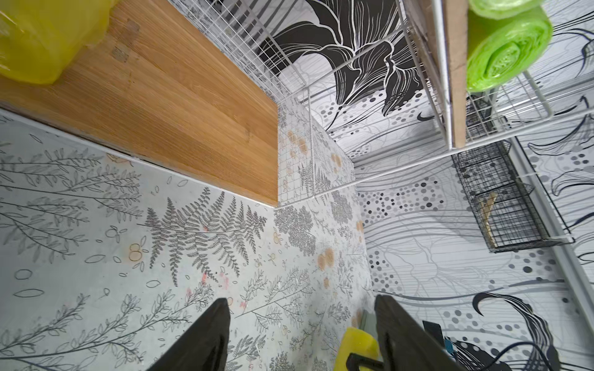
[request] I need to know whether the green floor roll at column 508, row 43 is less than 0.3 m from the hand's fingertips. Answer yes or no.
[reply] yes
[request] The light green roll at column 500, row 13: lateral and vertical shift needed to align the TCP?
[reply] 0.100 m right; 0.114 m up
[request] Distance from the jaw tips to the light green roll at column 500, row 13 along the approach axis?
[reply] roughly 0.069 m
